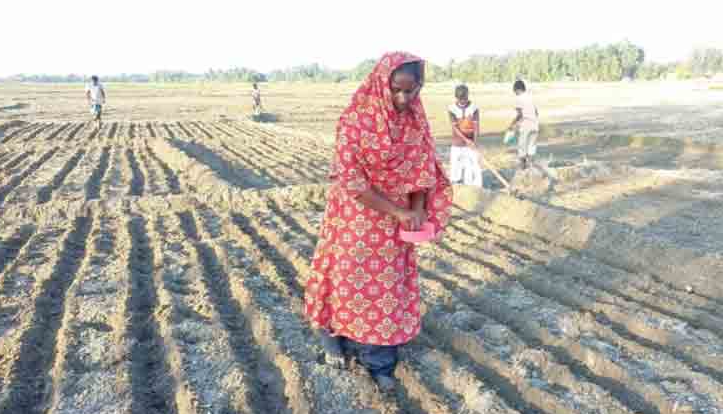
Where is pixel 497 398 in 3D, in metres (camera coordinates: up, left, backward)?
(-0.89, -0.63, -2.62)

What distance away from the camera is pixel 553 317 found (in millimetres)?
3542

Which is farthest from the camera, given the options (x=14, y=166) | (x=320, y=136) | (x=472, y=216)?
(x=320, y=136)

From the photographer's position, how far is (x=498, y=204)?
6.13m

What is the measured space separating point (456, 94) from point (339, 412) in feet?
15.1

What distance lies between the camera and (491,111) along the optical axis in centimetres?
2349

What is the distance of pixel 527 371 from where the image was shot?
2.88 m

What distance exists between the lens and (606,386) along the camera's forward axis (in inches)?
111

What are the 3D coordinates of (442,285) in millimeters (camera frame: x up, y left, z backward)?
(-563, -581, -4064)

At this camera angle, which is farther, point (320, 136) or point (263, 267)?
point (320, 136)

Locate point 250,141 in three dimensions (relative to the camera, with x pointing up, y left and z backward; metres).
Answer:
(1.53, 2.59, -13.24)

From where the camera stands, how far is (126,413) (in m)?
2.47

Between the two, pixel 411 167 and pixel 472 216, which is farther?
pixel 472 216

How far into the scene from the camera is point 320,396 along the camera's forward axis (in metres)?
2.64

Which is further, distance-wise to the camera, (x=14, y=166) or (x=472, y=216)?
(x=14, y=166)

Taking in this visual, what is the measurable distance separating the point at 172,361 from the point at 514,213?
12.9 ft

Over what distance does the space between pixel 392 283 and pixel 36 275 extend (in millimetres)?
3075

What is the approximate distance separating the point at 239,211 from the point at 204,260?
1900mm

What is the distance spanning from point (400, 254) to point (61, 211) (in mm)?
4963

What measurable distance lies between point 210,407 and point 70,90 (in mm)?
61379

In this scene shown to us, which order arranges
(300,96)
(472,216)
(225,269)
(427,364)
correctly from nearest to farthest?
(427,364)
(225,269)
(472,216)
(300,96)

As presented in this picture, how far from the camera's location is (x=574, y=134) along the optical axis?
46.4 feet

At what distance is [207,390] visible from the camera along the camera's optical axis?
2.68 meters
